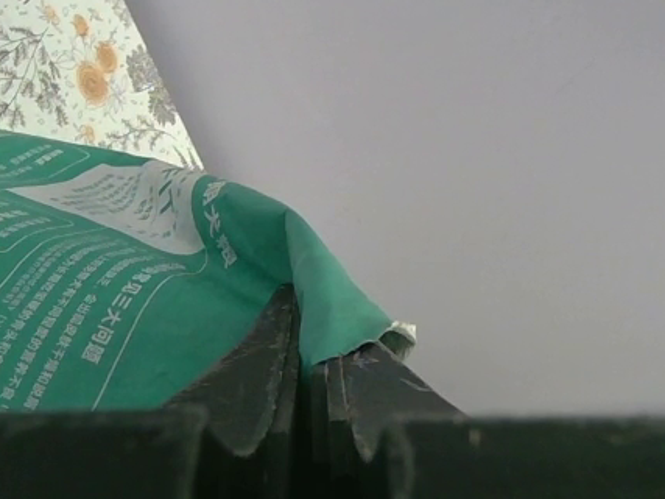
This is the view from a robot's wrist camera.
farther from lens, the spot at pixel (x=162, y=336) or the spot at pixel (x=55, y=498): The spot at pixel (x=162, y=336).
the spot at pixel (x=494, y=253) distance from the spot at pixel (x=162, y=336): 67 centimeters.
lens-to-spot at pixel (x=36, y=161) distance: 21 centimeters.
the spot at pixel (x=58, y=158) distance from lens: 21 centimeters.
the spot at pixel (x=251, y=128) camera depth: 76 centimeters.
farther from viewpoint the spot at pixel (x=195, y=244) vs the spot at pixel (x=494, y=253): The spot at pixel (x=494, y=253).
